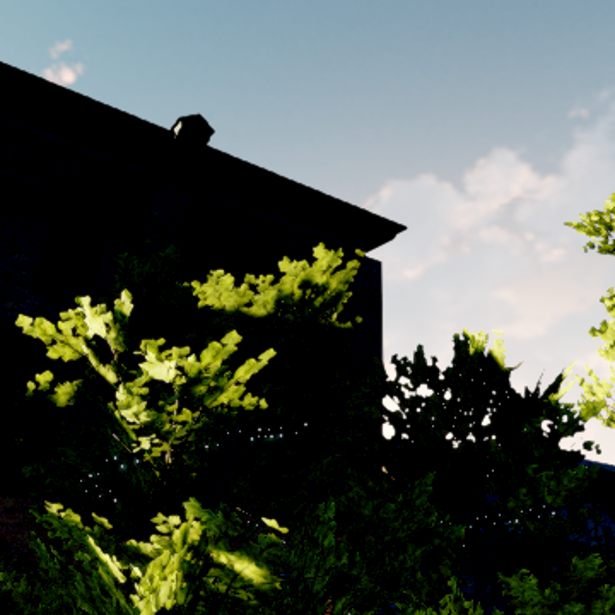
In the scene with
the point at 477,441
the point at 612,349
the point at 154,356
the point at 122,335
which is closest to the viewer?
the point at 154,356

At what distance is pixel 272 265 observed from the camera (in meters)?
11.9

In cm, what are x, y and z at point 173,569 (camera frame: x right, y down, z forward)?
(-104, 195, 453)

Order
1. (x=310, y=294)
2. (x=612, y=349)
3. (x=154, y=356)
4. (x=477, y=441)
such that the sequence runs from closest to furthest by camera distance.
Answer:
1. (x=154, y=356)
2. (x=310, y=294)
3. (x=477, y=441)
4. (x=612, y=349)

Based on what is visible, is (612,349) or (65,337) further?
(612,349)

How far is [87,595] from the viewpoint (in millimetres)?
5215

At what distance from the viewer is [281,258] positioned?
12.0 meters

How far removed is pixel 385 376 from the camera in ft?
32.4

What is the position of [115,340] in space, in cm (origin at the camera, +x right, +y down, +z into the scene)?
(-200, 31, 569)

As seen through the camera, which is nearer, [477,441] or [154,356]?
[154,356]

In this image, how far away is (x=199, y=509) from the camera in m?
4.66

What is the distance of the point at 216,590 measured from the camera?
5125 mm

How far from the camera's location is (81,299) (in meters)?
5.70

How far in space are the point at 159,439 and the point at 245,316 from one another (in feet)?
6.32

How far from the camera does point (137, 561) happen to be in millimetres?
5156

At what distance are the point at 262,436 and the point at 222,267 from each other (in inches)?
170

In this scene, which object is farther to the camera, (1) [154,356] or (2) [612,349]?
(2) [612,349]

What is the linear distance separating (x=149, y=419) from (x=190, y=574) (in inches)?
48.9

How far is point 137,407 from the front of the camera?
193 inches

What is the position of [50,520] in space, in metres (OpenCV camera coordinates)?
(-2.30, 1.83, 5.13)

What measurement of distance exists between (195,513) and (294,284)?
2963mm

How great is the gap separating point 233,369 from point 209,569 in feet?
8.12

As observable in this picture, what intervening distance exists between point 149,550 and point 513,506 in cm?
570
